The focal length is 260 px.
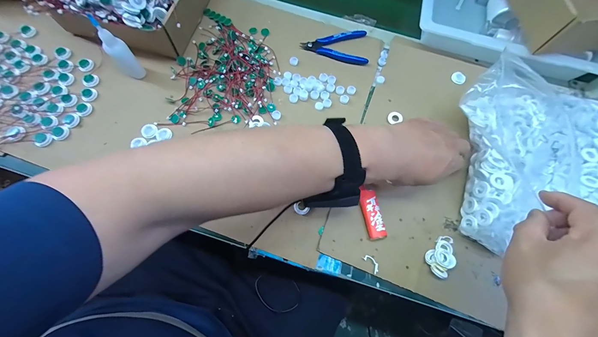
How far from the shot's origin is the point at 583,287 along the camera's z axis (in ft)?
0.657

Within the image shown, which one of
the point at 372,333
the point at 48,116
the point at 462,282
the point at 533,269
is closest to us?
the point at 533,269

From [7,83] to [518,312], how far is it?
2.381ft

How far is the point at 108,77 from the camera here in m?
0.418

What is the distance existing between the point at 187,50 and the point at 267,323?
0.489 meters

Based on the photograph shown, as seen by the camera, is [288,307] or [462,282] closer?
[462,282]

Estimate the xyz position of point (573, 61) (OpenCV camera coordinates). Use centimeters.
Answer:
(44.6, -17.4, 41.6)

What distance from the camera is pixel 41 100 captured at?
39.3cm

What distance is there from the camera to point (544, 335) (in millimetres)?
207

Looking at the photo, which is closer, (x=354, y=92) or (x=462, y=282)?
(x=462, y=282)

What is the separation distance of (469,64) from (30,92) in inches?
28.91

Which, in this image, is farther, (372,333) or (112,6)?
(372,333)

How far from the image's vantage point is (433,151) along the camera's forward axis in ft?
1.017

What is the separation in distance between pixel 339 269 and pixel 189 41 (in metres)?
0.448

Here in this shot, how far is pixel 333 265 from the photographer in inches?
13.73

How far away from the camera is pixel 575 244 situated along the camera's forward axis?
0.212m

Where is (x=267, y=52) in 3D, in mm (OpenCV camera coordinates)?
(-55, -205, 452)

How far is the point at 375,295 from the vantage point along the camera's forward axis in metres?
0.970

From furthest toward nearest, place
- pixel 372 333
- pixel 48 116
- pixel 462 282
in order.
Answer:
pixel 372 333
pixel 48 116
pixel 462 282

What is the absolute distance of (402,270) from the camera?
1.147ft

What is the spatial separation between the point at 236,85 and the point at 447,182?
36.2cm

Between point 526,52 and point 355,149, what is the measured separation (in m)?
0.385

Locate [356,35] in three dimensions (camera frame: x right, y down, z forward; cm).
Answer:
(10.4, -24.0, 46.5)
